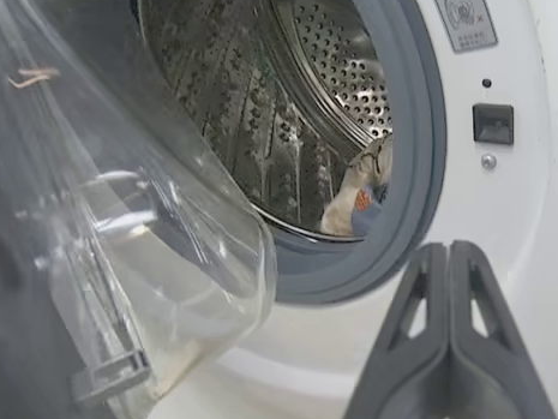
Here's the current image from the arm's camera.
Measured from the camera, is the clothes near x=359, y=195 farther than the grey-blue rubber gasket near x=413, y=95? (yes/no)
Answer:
yes
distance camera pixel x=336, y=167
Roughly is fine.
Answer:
approximately 58 cm
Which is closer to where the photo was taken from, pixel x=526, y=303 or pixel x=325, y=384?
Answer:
pixel x=526, y=303
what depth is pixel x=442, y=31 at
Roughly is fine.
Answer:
approximately 27 cm
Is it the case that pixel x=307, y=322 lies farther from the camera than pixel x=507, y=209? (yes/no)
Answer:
yes
